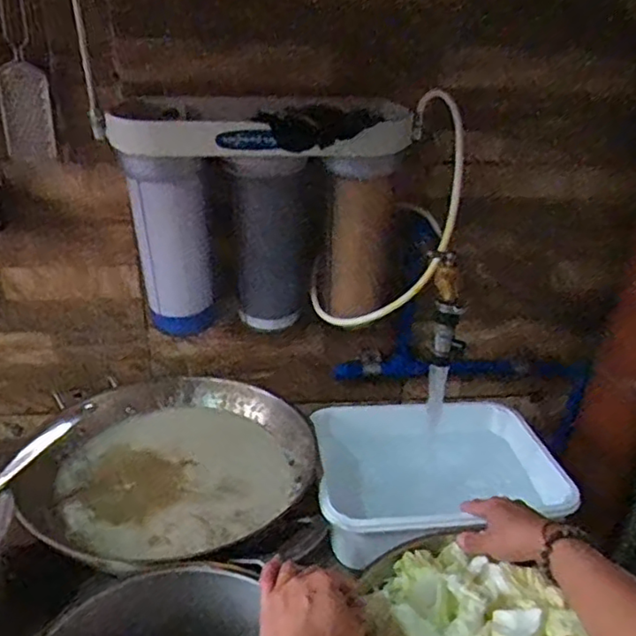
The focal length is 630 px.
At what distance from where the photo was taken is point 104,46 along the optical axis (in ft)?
2.329

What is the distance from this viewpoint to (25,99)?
72.0 cm

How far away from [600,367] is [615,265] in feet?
0.794

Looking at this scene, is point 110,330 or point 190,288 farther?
point 110,330

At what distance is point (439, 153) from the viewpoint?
72.5 cm

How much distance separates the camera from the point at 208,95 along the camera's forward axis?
0.763m

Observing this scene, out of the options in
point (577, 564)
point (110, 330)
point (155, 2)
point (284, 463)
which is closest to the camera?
point (577, 564)

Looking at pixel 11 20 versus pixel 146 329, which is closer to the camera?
pixel 11 20

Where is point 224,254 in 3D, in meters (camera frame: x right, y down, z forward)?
(-0.119, -0.081, 0.799)

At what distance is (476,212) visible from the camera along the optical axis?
834 millimetres

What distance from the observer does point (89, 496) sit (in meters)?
0.733

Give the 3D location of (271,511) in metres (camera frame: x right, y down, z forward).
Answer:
(-0.054, 0.227, 0.735)

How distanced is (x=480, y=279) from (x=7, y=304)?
0.667m

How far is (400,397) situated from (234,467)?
0.284m

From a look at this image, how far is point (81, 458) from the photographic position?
2.636 ft

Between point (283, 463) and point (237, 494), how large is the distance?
0.075 m

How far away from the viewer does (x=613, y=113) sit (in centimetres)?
46.2

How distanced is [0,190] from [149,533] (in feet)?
1.485

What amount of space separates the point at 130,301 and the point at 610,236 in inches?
24.38

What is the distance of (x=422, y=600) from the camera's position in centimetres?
59.8

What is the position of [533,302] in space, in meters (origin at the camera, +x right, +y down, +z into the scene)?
(0.304, -0.022, 0.884)

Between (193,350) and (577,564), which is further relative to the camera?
(193,350)

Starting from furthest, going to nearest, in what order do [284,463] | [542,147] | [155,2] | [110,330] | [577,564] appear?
[110,330] → [284,463] → [155,2] → [542,147] → [577,564]
